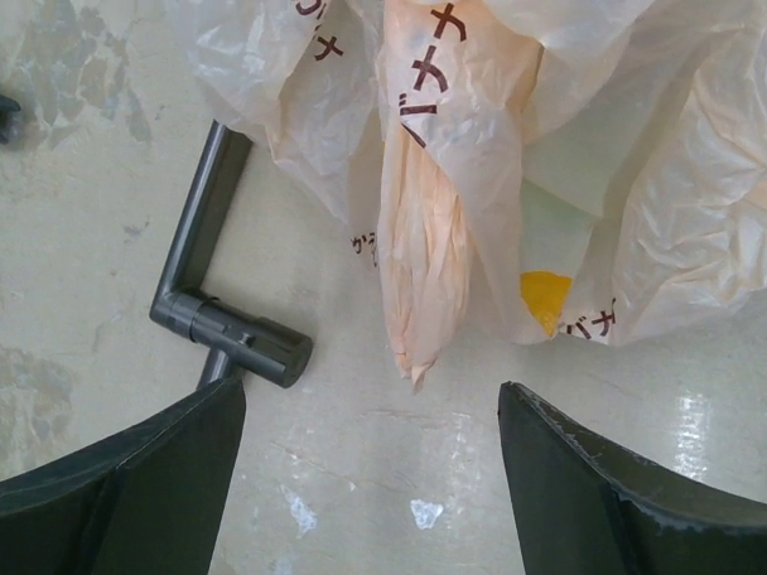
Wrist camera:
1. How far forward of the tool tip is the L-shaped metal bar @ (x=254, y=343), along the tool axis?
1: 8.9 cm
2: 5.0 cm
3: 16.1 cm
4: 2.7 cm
1
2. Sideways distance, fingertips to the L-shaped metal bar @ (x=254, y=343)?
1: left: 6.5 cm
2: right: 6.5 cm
1
